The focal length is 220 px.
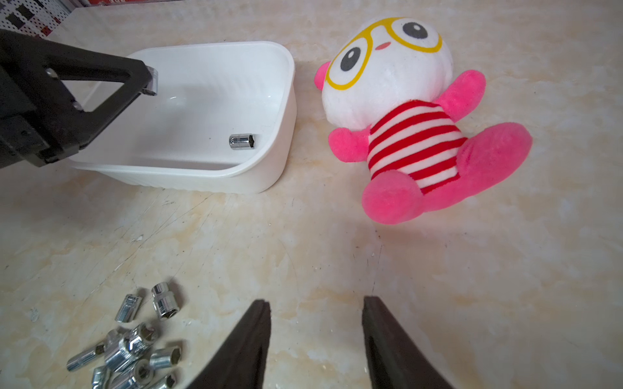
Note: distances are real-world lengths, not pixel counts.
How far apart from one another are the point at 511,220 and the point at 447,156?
9.8cm

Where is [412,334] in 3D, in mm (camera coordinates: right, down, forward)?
(80, 106, 174)

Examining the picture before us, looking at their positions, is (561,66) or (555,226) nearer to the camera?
(555,226)

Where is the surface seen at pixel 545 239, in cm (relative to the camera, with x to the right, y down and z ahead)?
(20.1, 3.9, 18.7)

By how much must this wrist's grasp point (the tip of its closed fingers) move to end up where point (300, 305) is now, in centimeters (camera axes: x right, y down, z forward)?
(-1.1, 4.3, 9.9)

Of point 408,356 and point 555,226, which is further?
point 555,226

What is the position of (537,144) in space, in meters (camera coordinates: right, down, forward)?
(0.231, -0.045, 0.223)

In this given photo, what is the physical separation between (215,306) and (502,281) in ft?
0.821

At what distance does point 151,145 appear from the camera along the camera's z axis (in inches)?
11.73

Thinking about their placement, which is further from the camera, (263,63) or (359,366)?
(263,63)

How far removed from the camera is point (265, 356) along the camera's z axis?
0.297 feet

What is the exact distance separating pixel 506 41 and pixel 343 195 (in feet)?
0.978

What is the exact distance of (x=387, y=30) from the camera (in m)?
0.190

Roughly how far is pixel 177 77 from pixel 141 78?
0.122 meters

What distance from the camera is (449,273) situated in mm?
187

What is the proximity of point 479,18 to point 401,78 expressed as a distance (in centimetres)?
26.5

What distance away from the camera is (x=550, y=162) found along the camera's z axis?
0.701 ft

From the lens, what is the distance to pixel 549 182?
20.6 cm

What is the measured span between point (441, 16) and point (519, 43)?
0.362ft

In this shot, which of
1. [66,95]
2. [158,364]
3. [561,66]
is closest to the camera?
[66,95]

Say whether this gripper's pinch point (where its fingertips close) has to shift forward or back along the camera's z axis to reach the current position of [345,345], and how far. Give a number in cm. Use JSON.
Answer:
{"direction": "forward", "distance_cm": 8.2}

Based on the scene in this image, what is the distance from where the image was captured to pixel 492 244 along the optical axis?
192mm

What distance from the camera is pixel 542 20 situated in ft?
0.966

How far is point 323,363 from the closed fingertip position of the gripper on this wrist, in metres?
0.111

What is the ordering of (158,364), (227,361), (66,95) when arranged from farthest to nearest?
1. (158,364)
2. (66,95)
3. (227,361)

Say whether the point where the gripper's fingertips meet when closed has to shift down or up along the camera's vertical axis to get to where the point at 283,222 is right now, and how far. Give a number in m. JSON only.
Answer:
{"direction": "up", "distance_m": 0.021}

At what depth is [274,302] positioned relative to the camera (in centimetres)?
19.8
